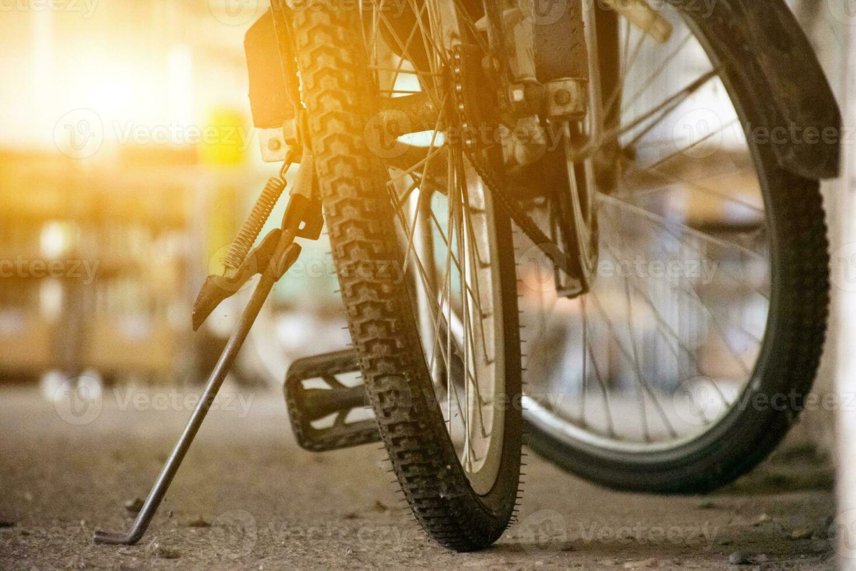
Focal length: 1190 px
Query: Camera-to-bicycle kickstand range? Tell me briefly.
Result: 867 millimeters.
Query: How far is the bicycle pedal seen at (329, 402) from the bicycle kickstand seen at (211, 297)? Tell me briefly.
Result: 130 millimeters or so.
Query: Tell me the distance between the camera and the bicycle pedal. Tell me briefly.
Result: Depth: 927 millimeters.
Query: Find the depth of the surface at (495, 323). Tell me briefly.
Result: About 940 millimeters from the camera.
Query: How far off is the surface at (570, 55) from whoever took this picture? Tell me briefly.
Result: About 888 millimeters from the camera.
